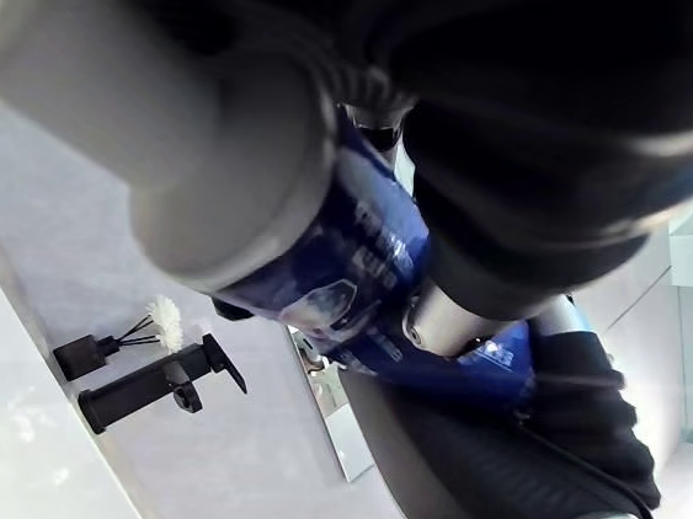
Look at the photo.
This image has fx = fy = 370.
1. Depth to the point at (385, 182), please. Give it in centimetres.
About 9.5 centimetres from the camera.
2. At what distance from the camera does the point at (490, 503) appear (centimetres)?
About 11.7 centimetres from the camera.
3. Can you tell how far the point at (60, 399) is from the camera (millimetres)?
The camera is 362 millimetres from the point at (60, 399).
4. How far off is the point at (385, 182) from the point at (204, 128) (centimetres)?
That's roughly 4.8 centimetres.
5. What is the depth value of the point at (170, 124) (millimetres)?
The camera is 56 millimetres from the point at (170, 124).
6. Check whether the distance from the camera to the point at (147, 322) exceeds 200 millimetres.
Yes
